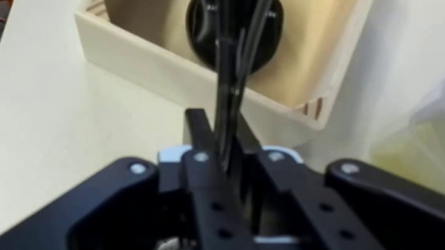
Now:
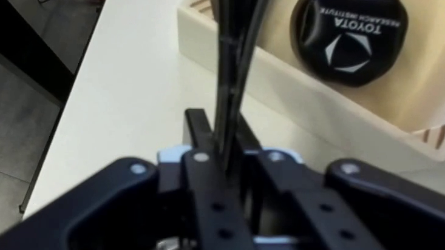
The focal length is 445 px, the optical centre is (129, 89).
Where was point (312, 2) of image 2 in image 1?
[199, 0]
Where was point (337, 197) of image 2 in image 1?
on the gripper
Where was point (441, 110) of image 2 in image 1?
[318, 86]
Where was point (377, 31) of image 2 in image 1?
hidden
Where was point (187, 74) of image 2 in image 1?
[96, 80]
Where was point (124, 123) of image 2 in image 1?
[37, 133]
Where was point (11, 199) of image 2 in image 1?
out of view
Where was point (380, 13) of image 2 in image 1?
hidden
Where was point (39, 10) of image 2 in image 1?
out of view
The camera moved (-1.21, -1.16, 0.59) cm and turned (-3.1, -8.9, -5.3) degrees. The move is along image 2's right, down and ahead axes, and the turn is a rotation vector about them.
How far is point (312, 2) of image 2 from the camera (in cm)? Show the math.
Match in image 1: (199, 0)
Lens distortion: small
With the camera's turn undone = (199, 0) rotated by (3.1, 8.9, 5.3) degrees = (283, -19)
Disparity in x = 283 - 312 = -29 px
Pixels from centre = 283 - 129 = 154 px
Depth = (focal length · move right - pixels from centre · move ahead) / disparity = (445 · (-1.21) - 154 · 0.59) / (-29) = (-538.45 - 90.86) / (-29) = -629.31 / (-29) = 21.7 cm
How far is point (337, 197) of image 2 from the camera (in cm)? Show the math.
Match in image 1: it moves with the camera, so can't triangulate
Estimated depth ≈ 10.2 cm
